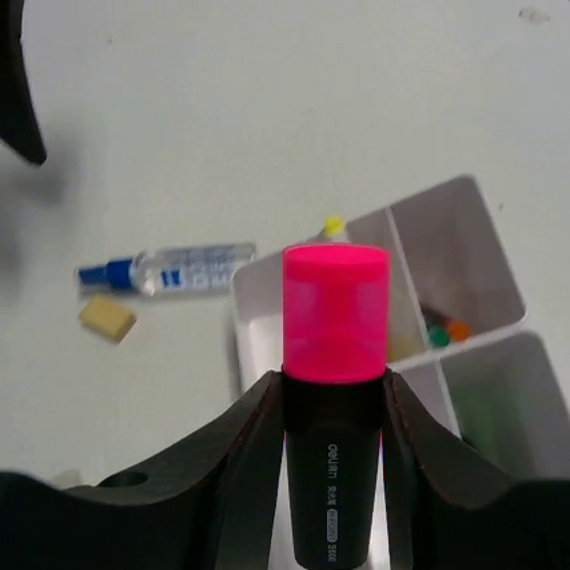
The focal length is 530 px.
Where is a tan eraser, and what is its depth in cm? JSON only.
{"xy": [106, 317], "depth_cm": 37.2}
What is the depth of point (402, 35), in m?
0.536
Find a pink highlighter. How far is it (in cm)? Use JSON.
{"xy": [334, 283], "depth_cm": 12.3}
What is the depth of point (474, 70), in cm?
52.0
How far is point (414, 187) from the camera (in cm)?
45.4
